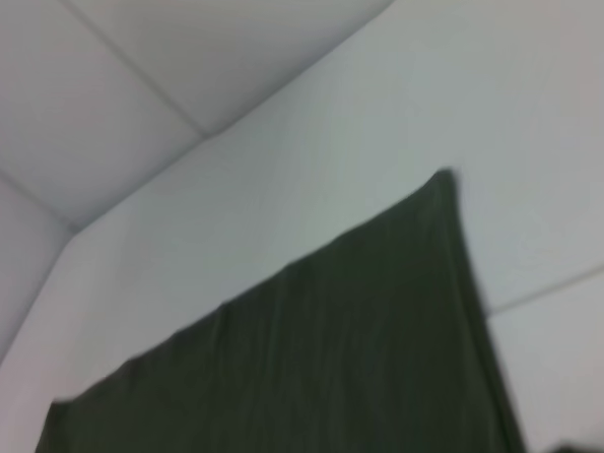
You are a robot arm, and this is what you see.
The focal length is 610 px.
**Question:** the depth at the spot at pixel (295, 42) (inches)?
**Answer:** 33.7 inches

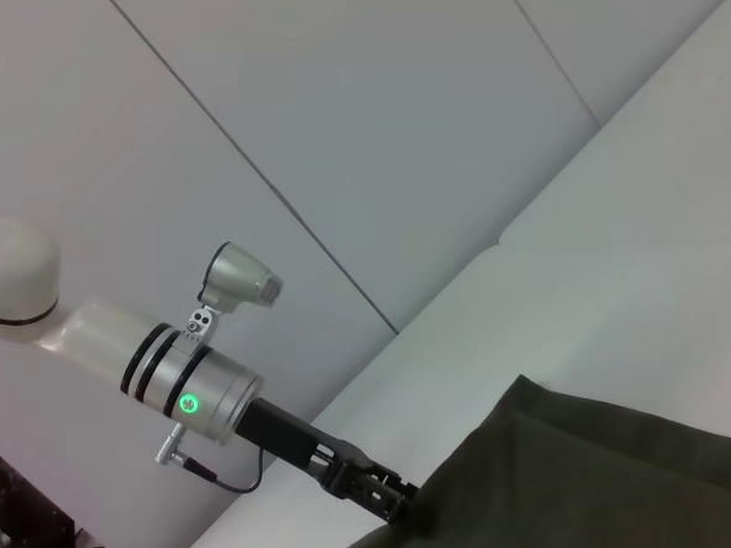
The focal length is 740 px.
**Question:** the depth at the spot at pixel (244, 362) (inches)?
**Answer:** 33.3 inches

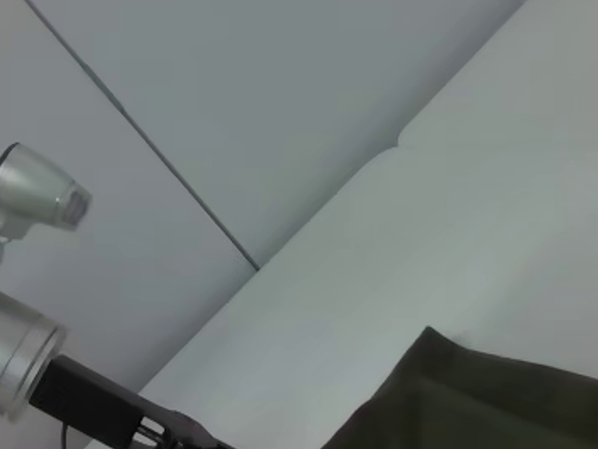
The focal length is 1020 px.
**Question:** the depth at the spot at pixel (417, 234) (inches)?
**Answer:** 28.9 inches

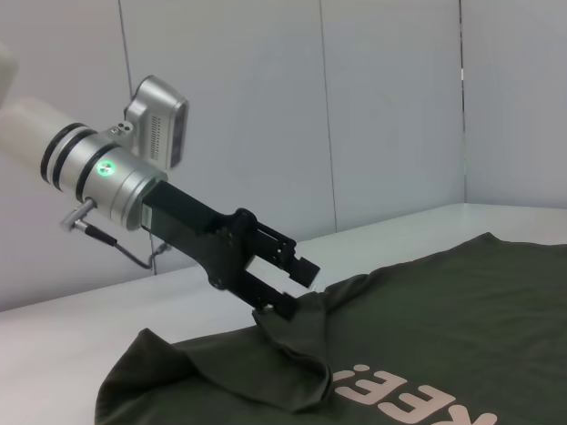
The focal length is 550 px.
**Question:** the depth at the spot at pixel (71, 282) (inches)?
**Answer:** 32.7 inches

